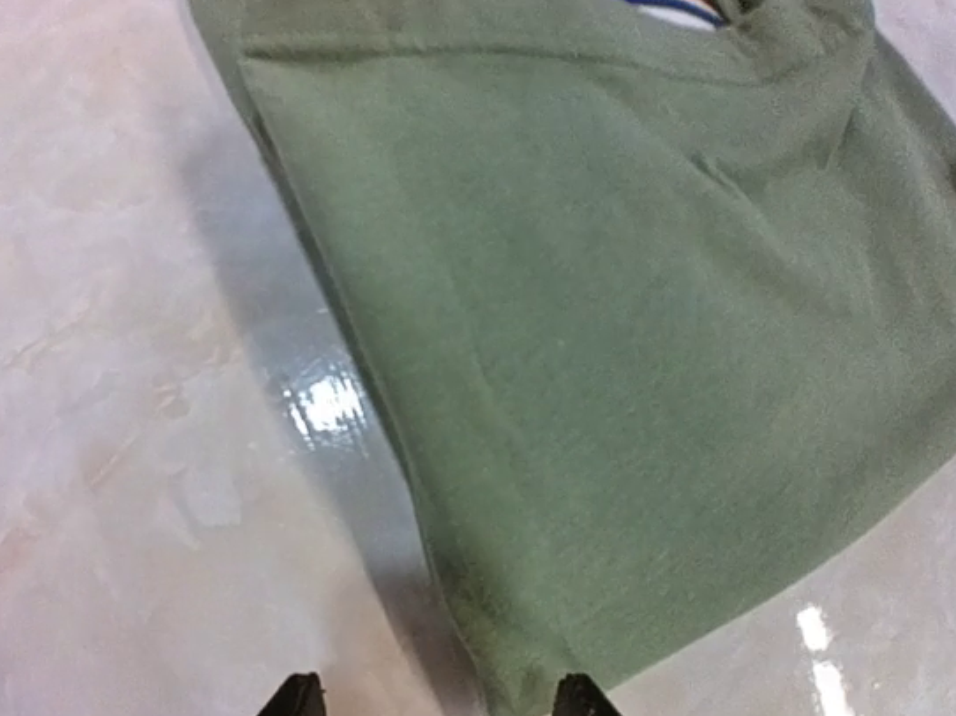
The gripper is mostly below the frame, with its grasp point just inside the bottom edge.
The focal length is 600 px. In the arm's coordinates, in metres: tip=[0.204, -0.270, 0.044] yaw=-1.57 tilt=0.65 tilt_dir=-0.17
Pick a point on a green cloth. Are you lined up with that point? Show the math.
Green cloth: at (665, 281)
Where the gripper would land if lowered straight down: (414, 651)
Offset right in the image ~ 0.061 m
Offset up in the image ~ 0.091 m
Image right, in the arm's axes = (cos(yaw), sin(yaw)) = (cos(-1.57), sin(-1.57)) = (0.001, -1.000)
Image up, in the arm's axes = (-sin(yaw), cos(yaw)) = (1.000, 0.001)
Move = offset right * image right + offset up * image up = 0.061 * (0.001, -1.000) + 0.091 * (1.000, 0.001) = (0.091, -0.061) m
Target = tip + move = (0.204, -0.270) + (0.091, -0.061) = (0.295, -0.331) m
Length of the move = sqrt(0.091**2 + (-0.061)**2) = 0.110 m
Lined up (within 0.02 m)? 0.110 >= 0.02, so no
